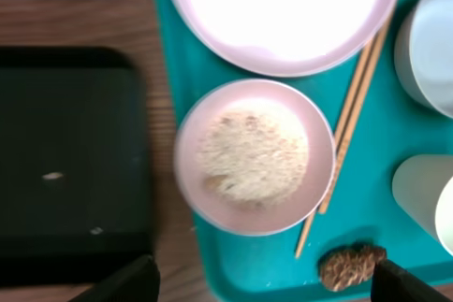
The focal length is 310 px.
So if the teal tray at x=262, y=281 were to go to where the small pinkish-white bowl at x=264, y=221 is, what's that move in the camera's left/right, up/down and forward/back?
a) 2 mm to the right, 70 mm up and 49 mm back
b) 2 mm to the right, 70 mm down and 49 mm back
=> a)
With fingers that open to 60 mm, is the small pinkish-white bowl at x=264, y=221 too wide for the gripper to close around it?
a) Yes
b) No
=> a)
